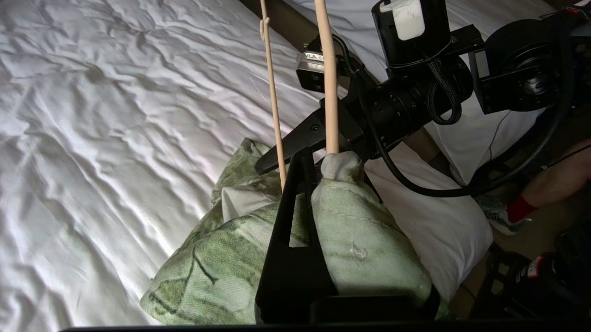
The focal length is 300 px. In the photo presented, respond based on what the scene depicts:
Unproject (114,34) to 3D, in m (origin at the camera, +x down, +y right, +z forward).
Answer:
(-0.297, -0.393, 0.640)

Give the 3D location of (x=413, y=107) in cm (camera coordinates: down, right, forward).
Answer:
(-5.5, 10.1, 25.8)

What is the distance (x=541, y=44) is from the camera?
0.216m

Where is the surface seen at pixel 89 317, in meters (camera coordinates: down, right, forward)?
(0.176, -0.248, 0.354)

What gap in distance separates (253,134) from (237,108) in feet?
0.249

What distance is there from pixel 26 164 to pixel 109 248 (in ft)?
0.619

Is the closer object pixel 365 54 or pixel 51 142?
pixel 51 142

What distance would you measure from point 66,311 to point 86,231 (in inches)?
4.02

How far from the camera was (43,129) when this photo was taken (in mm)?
478

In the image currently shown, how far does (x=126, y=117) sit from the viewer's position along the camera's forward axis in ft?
1.732

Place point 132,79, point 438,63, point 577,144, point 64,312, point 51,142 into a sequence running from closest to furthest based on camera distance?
point 438,63 < point 64,312 < point 51,142 < point 132,79 < point 577,144

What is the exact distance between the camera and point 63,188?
0.432m

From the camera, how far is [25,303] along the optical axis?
350 millimetres

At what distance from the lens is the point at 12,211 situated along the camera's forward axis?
39.8 centimetres

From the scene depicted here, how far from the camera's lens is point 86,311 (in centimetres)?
35.8

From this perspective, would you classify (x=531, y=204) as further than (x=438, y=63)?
Yes

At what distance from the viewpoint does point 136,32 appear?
654mm

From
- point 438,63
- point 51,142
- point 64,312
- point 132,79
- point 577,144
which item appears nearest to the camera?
point 438,63

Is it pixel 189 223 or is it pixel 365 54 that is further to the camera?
pixel 365 54

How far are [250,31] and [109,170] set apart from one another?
0.484 metres

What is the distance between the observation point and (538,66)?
0.724 feet

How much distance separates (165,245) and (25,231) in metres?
0.176

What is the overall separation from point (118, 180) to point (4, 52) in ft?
1.171
